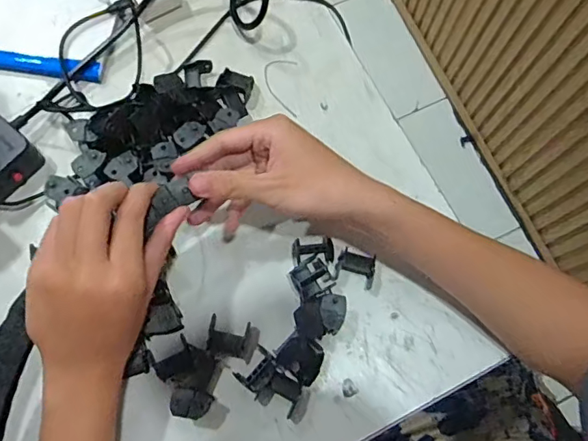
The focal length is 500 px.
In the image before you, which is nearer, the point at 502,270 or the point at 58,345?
the point at 58,345

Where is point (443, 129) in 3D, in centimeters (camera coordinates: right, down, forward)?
(43.7, -26.7, 145.6)

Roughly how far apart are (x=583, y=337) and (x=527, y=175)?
39.70 inches

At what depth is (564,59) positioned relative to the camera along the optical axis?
1.052 m

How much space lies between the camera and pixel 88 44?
0.490 metres

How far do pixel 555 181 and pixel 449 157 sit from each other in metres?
0.312

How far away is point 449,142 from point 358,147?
1061 millimetres

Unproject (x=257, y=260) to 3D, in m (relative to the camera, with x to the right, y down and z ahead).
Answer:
(-0.032, 0.035, 0.435)

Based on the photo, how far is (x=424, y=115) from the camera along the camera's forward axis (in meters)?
1.461

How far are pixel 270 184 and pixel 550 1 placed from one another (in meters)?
0.956

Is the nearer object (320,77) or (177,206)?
(177,206)

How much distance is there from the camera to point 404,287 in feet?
1.424

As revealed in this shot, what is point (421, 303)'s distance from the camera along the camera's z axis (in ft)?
1.418

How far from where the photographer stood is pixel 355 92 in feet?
1.619

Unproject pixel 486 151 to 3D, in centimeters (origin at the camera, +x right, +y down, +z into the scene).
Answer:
(54.2, -19.5, 139.7)

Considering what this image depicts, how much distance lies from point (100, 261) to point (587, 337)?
35.8 centimetres

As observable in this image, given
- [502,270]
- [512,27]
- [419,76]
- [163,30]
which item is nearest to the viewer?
[502,270]

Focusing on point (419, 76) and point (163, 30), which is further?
point (419, 76)

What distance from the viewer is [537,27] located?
108.0cm

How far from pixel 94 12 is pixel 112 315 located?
0.344 metres

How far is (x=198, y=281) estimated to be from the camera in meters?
0.425

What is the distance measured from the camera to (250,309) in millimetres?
418

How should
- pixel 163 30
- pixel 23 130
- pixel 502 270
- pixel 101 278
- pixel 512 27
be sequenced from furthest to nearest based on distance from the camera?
pixel 512 27 > pixel 163 30 > pixel 23 130 > pixel 502 270 > pixel 101 278
